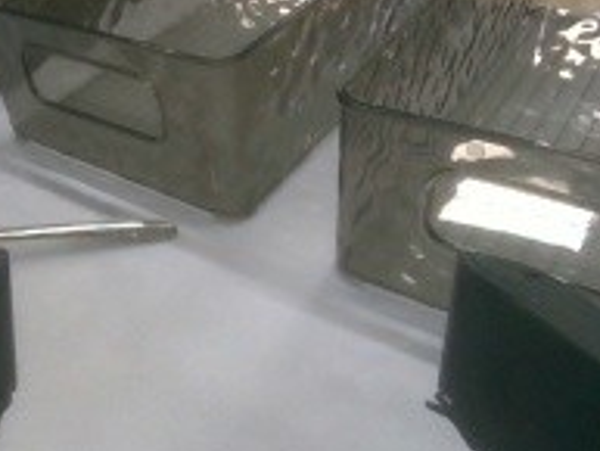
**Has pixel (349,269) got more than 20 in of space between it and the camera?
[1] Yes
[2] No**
[2]

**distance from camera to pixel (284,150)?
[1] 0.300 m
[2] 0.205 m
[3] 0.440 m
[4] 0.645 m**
[1]

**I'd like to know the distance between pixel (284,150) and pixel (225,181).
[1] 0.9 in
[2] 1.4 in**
[2]

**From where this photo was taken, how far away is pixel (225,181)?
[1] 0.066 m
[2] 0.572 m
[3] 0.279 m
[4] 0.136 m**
[3]

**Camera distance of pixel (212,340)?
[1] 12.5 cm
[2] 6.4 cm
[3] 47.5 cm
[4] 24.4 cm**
[4]

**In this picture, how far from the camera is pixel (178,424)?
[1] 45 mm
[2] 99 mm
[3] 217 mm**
[3]

